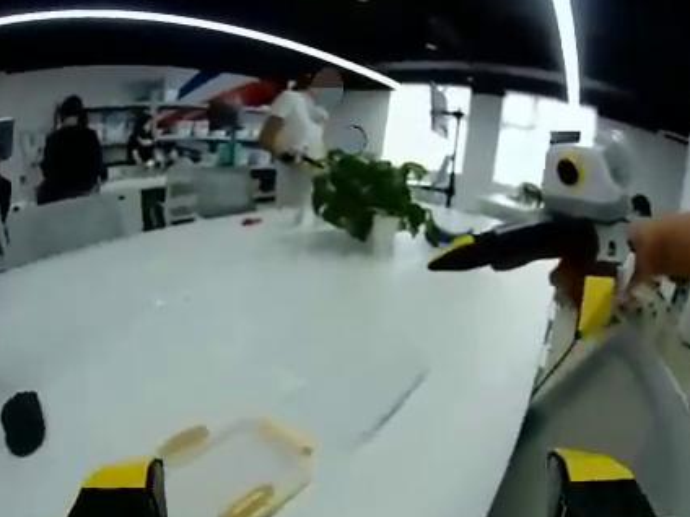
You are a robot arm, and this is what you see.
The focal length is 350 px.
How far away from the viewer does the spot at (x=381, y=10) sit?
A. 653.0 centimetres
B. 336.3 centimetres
B
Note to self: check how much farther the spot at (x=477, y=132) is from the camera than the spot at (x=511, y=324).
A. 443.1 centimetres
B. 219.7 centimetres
A
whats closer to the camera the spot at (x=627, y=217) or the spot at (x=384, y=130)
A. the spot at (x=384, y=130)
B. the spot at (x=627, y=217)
B
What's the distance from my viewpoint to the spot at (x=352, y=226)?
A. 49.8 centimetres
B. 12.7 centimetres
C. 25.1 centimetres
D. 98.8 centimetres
D
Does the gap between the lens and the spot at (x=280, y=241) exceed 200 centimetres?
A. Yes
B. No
B
